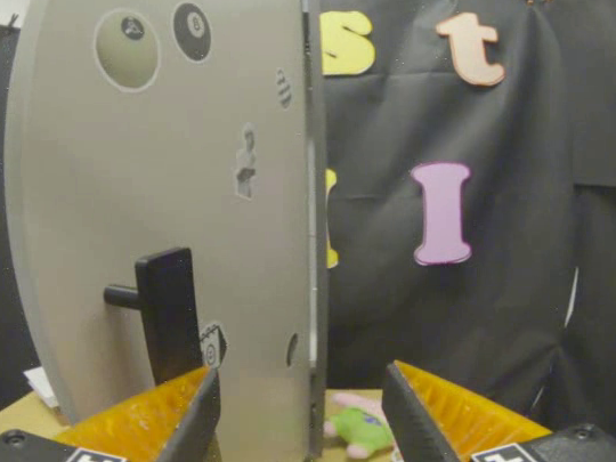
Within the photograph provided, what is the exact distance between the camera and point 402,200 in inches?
38.10

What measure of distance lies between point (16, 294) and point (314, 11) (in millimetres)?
1329

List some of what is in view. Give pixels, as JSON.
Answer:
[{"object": "door", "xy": [163, 268]}]

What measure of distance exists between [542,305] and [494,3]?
1110 millimetres

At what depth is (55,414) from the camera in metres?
0.636

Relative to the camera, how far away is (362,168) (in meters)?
0.972

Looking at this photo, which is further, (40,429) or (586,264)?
(586,264)

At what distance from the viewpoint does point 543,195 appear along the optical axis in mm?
900

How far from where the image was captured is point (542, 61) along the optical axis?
85.4cm

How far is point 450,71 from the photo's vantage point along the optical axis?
90.6 cm

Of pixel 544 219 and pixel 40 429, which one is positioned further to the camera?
pixel 544 219

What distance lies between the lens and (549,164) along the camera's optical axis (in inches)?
34.92

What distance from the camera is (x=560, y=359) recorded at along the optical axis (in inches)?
35.58

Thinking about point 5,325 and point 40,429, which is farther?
point 5,325

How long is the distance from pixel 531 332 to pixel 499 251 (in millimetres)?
331

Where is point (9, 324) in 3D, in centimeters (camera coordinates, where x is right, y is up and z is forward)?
(-104.2, -38.8, 92.9)

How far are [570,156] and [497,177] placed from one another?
10.90 inches

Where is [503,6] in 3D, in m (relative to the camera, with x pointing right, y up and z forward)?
(0.662, 0.839, 0.844)
